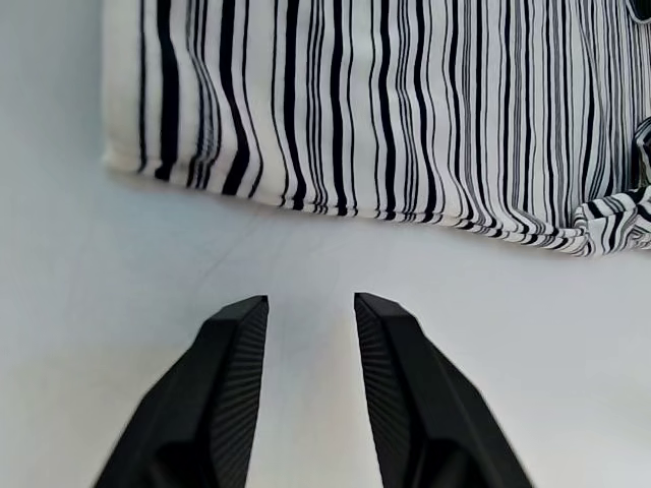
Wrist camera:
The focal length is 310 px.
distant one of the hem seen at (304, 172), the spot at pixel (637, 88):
spot at pixel (637, 88)
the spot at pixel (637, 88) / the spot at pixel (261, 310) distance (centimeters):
28.9
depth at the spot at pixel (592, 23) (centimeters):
18.8
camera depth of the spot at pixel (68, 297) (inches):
3.8
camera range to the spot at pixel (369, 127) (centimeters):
12.7
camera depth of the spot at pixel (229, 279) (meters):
0.112
